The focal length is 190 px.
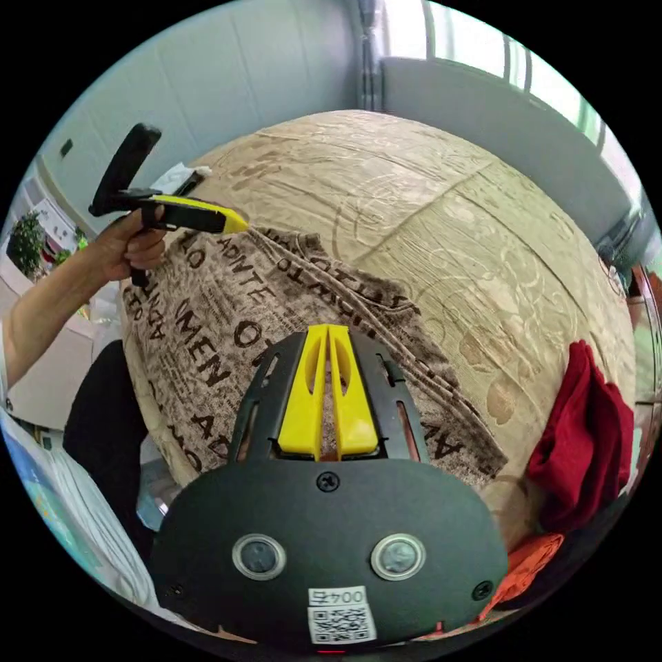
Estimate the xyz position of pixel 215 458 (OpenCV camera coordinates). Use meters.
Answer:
(-0.164, 0.166, 0.206)

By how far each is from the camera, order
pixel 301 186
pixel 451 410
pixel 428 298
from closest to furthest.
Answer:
pixel 451 410
pixel 428 298
pixel 301 186

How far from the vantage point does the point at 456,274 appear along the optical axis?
31.6 centimetres

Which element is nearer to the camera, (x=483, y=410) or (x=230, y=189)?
(x=483, y=410)

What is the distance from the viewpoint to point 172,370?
0.243m

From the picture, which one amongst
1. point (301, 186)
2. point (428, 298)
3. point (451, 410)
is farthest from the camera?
point (301, 186)

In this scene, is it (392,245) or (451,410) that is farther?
(392,245)

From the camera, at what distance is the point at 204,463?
0.659 ft

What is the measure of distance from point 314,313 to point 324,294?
1.34 inches

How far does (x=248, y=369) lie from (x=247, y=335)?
51mm

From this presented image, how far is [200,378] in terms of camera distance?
245 mm

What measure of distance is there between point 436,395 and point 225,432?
298 millimetres

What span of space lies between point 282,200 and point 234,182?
0.293 metres

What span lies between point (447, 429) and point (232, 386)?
1.014 ft

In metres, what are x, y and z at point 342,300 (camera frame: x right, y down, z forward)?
(0.012, -0.057, 0.288)

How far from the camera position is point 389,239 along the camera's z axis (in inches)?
13.61

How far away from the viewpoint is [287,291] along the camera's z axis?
0.298 m

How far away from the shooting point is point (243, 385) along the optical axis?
0.808 ft

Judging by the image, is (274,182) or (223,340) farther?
(274,182)

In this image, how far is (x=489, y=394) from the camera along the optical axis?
241mm

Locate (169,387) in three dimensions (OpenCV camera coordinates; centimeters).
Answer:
(-25.8, 7.8, 23.3)

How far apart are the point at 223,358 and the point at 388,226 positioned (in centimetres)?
39.8

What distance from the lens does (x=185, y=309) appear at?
28.0cm
